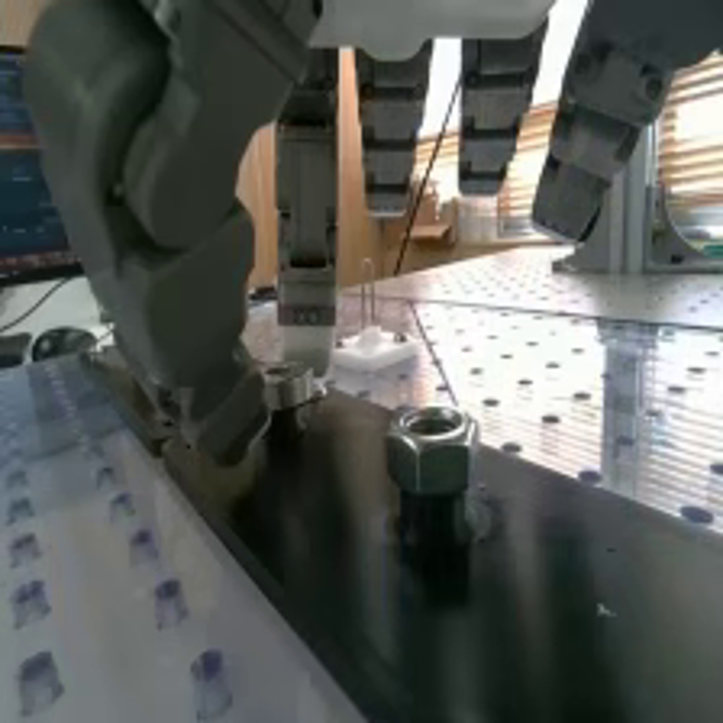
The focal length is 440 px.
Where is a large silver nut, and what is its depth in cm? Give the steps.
Pixel: (430, 450)
Edges: (388, 451), (476, 451)
Apparent span = 476 − 388 = 88 px
Actual span ≈ 1.8 cm
Depth = focal length × actual span ÷ apparent span = 440 × 1.8 ÷ 88 = 9.0 cm
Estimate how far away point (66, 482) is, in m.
0.152
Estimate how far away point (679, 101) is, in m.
1.840
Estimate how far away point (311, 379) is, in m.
0.147
